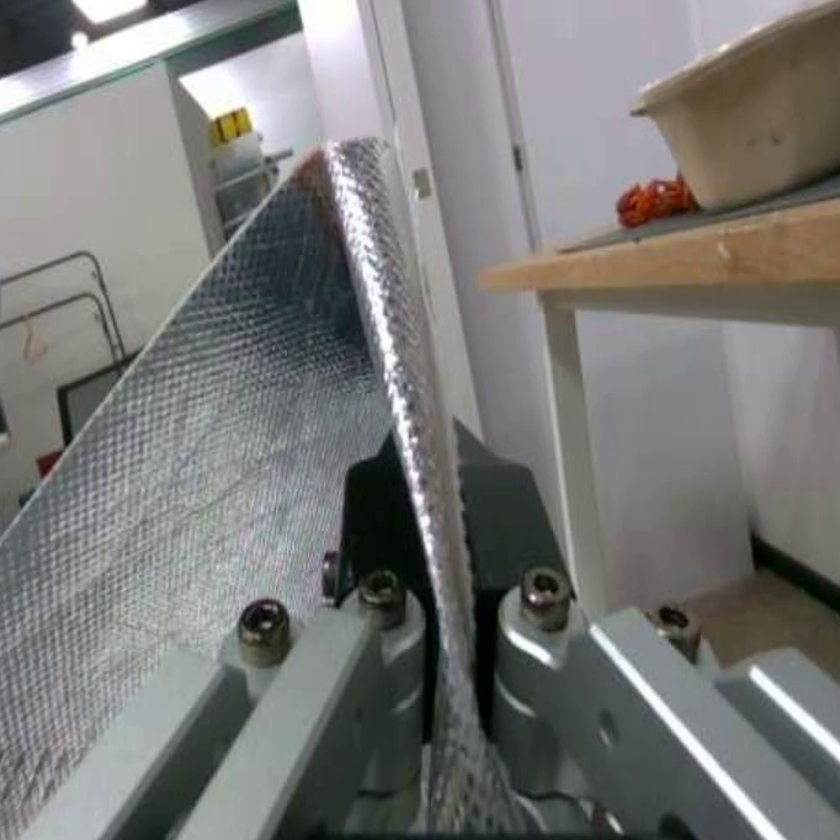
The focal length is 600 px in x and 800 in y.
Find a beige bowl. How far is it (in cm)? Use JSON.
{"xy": [764, 116], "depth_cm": 30.2}
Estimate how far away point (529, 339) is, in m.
1.291
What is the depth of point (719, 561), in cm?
139.6
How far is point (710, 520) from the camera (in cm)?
137.9
